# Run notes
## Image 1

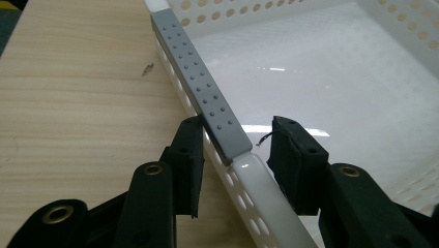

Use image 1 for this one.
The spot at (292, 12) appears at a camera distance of twenty-four centimetres.
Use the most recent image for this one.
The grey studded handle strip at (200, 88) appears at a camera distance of ten centimetres.
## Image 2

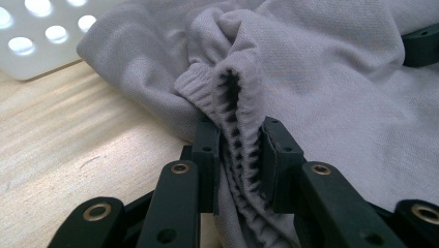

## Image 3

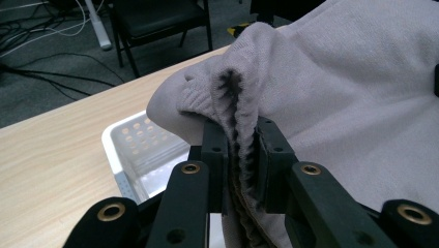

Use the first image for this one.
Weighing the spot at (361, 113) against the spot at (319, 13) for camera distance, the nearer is the spot at (361, 113).
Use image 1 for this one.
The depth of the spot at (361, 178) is seven centimetres.
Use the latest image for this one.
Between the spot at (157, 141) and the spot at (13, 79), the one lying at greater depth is the spot at (13, 79).
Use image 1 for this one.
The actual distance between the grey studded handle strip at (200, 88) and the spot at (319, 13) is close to twenty-three centimetres.
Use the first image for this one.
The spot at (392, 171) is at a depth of eighteen centimetres.
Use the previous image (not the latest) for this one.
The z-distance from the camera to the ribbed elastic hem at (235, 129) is nine centimetres.
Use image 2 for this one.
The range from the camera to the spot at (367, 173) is ten centimetres.
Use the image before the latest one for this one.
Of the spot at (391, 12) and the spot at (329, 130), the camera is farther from the spot at (391, 12).
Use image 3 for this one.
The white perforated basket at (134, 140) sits thirty centimetres from the camera.
